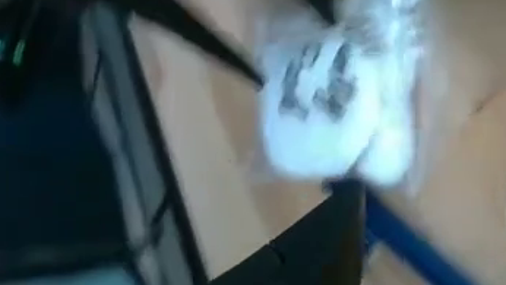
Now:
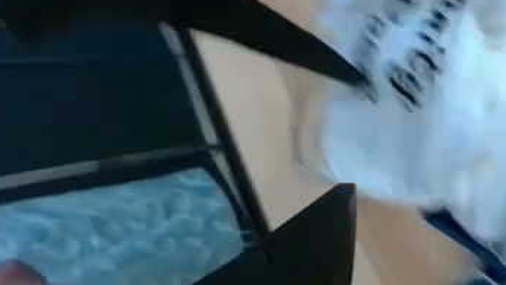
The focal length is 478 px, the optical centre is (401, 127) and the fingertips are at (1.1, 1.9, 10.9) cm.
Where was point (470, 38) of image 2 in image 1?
[360, 63]
